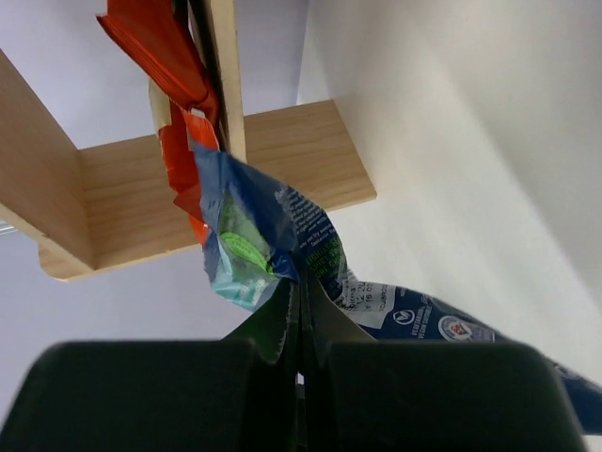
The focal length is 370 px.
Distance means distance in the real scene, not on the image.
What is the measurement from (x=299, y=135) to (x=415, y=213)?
0.784ft

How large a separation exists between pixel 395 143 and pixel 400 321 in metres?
0.376

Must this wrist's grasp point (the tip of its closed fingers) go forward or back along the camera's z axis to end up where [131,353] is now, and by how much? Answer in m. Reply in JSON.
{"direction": "back", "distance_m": 0.116}

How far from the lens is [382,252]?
23.88 inches

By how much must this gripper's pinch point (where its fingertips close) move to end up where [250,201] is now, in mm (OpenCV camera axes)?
(-20, -31, 0)

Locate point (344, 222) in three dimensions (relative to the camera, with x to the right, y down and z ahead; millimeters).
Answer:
(81, -15, 745)

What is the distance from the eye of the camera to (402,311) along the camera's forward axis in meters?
0.145

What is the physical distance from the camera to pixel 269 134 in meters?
0.597

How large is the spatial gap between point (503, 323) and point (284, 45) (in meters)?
0.613

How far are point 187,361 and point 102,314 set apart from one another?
970mm

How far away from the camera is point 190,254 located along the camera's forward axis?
940mm

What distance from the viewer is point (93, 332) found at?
0.845 meters

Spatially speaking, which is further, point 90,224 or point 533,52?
point 90,224

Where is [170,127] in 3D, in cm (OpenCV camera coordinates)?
(-13.7, -10.4, 37.4)

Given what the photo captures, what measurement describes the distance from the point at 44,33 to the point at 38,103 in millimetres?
168

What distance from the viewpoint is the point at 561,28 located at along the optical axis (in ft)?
0.783

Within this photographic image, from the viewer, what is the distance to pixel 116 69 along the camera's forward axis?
633 millimetres

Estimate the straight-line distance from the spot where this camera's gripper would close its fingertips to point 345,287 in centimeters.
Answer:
2.0

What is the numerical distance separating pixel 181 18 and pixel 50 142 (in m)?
0.311

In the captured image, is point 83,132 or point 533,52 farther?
point 83,132

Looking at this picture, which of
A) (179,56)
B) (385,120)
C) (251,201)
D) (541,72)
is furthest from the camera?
(385,120)

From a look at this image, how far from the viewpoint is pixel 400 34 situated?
404 millimetres

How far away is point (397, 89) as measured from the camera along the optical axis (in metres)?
0.439

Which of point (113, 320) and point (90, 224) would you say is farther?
point (113, 320)

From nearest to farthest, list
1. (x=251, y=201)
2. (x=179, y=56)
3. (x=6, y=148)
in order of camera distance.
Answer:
(x=251, y=201) < (x=179, y=56) < (x=6, y=148)

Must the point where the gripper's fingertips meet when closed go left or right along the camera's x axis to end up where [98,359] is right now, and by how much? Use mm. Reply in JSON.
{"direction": "left", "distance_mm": 17}

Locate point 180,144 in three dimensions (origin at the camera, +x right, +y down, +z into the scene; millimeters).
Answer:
(-124, -85, 367)
